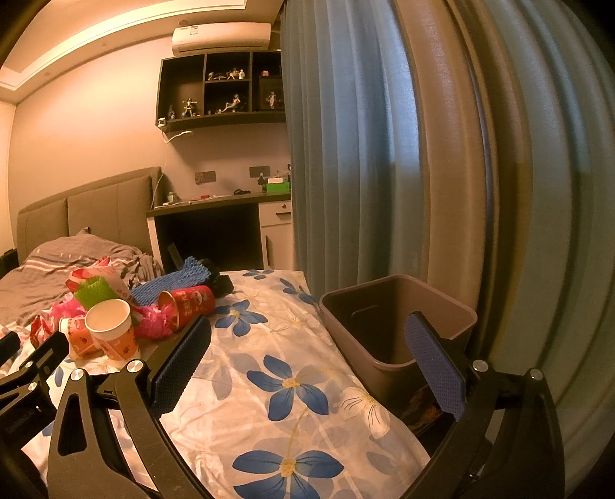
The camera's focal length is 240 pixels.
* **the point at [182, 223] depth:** 5.0ft
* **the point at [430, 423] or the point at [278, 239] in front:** the point at [430, 423]
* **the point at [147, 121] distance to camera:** 4.6ft
